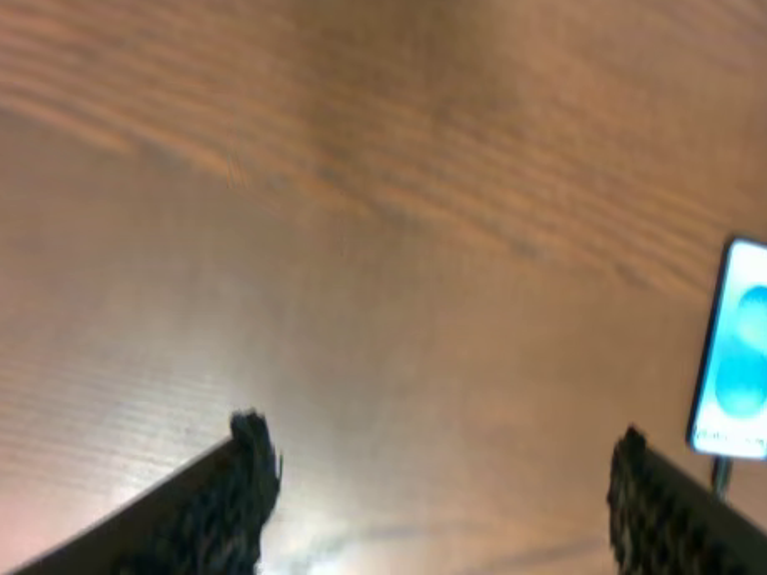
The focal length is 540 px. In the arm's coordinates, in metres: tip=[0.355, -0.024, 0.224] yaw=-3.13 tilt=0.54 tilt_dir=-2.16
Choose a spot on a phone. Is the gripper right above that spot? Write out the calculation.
Phone: pixel (734, 414)
Going straight down, the gripper lands at: (316, 324)
Offset right in the image: about 0.305 m
Offset up in the image: about -0.074 m
Image right, in the arm's axes = (cos(yaw), sin(yaw)) = (cos(-3.13), sin(-3.13)) = (-1.000, -0.012)
Image up, in the arm's axes = (-sin(yaw), cos(yaw)) = (0.012, -1.000)
Move = offset right * image right + offset up * image up = 0.305 * (-1.000, -0.012) + (-0.074) * (0.012, -1.000) = (-0.306, 0.070) m
New position = tip + move = (0.355, -0.024) + (-0.306, 0.070) = (0.049, 0.046) m
Distance to move = sqrt((-0.306)^2 + 0.070^2) = 0.314 m
Lined up (within 0.02 m)? 0.314 >= 0.02, so no
